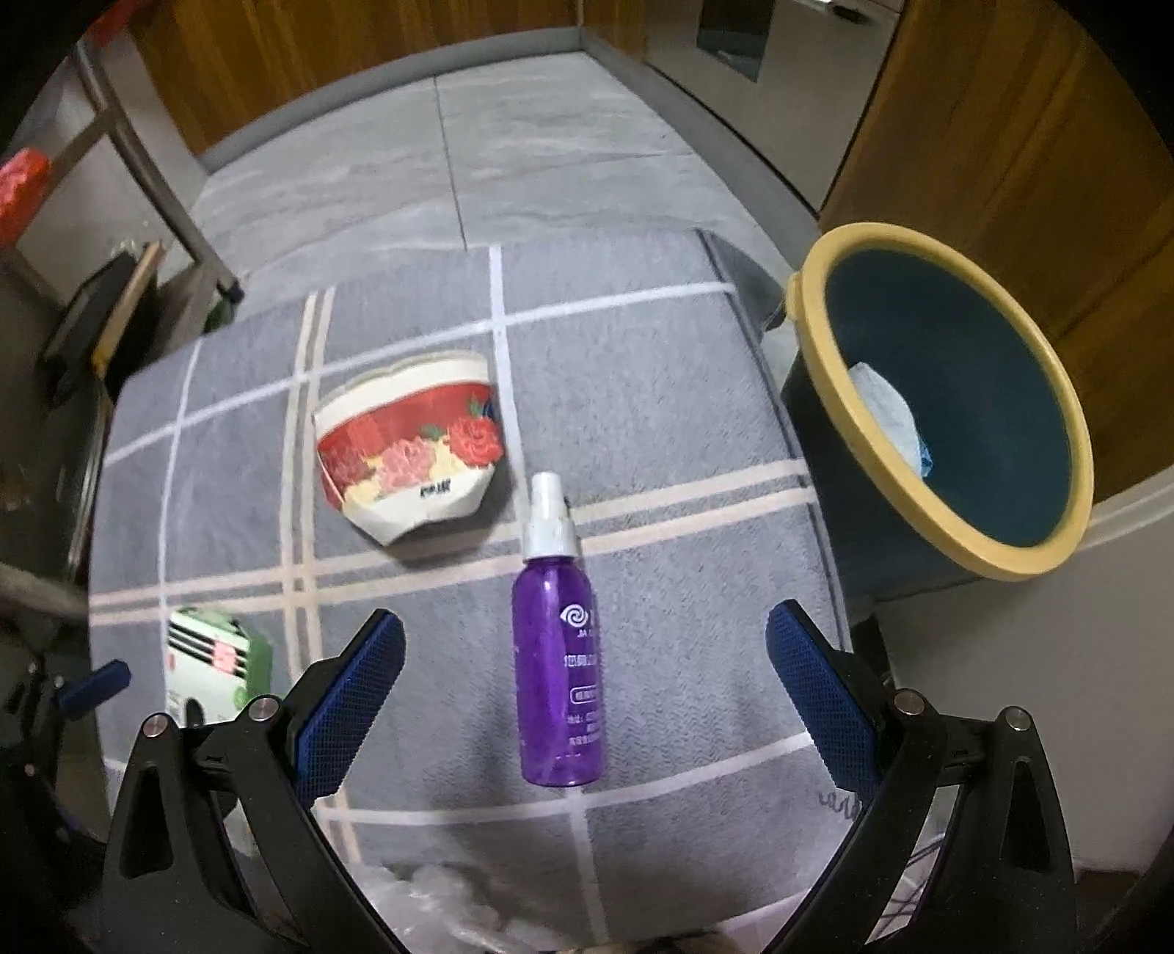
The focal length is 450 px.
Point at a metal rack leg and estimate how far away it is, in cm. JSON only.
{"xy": [226, 279], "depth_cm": 50.4}
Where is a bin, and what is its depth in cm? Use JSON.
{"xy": [886, 296], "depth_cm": 28.3}
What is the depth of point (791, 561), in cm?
19.1
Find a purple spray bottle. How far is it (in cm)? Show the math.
Location: (556, 641)
Endpoints: (513, 632), (595, 627)
Size in the image = √((595 − 513)² + (632 − 627)²) = 82 px
Physical size ≈ 3.1 cm
Distance from the camera = focal length × physical size ÷ size in the image = 450 × 3.1 ÷ 82 = 17.0 cm
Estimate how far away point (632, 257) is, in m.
0.251
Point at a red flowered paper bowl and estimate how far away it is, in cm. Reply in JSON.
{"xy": [409, 439], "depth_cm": 18.5}
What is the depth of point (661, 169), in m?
0.631
